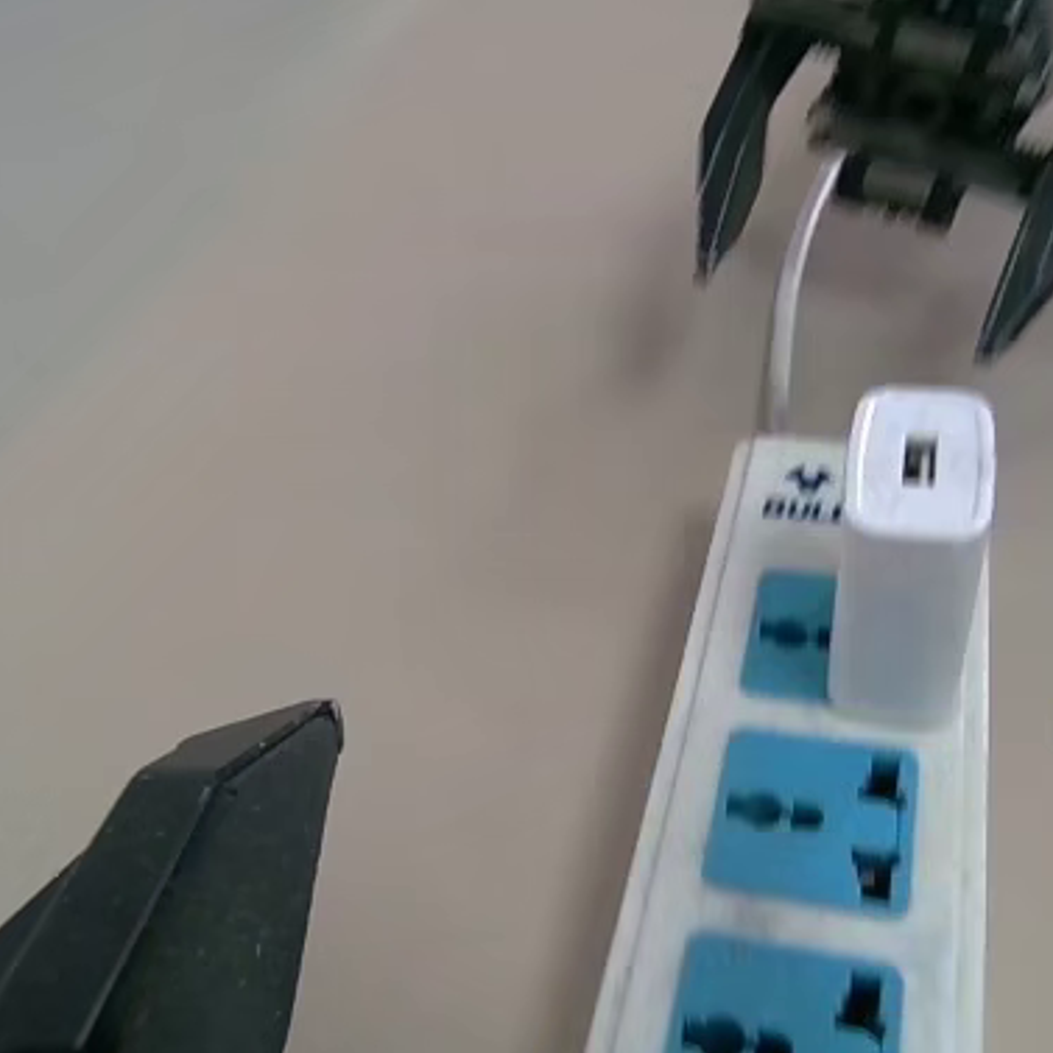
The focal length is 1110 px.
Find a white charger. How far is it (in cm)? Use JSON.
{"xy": [920, 470], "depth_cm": 19.1}
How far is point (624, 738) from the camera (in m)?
0.249
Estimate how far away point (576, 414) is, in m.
0.328
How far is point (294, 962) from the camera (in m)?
0.090
